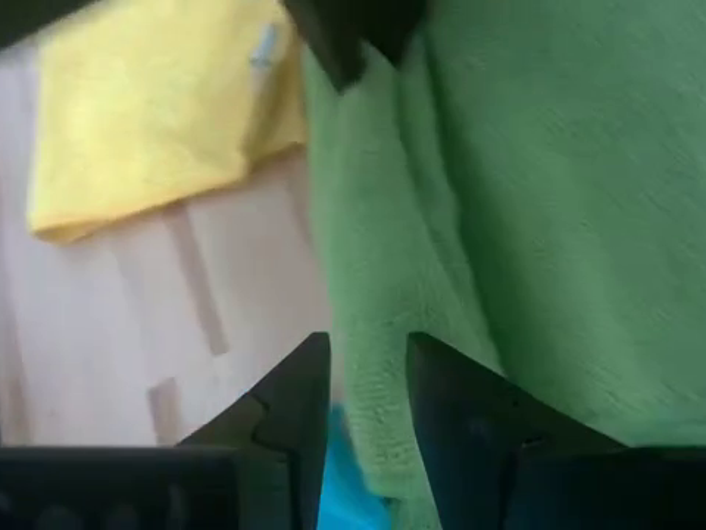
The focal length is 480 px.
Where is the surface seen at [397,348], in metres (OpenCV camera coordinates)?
(0.012, 0.023, 0.131)

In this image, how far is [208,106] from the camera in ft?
0.625

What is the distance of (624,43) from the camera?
0.138 m

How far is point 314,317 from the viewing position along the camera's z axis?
0.163m

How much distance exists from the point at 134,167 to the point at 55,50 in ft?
0.343

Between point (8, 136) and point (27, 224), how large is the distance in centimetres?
6.1

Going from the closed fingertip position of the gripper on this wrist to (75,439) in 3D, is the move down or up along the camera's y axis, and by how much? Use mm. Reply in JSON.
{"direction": "down", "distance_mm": 56}

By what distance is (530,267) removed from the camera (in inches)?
5.44

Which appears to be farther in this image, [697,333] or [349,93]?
[349,93]

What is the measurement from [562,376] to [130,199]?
0.176 m

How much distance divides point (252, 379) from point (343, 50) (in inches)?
4.43

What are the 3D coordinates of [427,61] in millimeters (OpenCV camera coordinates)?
(24, -68, 161)

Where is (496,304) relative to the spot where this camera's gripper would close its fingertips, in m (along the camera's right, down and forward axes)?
(0.038, -0.008, 0.031)

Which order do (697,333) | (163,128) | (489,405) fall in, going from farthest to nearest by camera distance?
(163,128) > (697,333) > (489,405)

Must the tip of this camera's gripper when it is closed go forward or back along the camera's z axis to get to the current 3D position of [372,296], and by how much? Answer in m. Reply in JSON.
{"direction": "forward", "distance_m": 0.026}

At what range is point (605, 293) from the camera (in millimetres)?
130

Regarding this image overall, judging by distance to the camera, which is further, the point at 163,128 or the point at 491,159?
the point at 163,128

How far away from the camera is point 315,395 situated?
0.244ft

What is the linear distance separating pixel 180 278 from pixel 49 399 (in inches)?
3.52

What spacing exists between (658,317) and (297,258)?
0.107 meters

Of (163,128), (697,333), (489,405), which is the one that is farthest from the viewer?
(163,128)

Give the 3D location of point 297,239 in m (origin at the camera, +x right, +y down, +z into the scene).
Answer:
(-0.020, -0.009, 0.171)

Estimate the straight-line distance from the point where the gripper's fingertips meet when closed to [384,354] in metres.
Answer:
0.023

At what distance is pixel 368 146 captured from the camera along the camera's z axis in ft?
0.480

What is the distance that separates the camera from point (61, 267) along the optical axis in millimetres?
218

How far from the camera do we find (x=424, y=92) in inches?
6.21
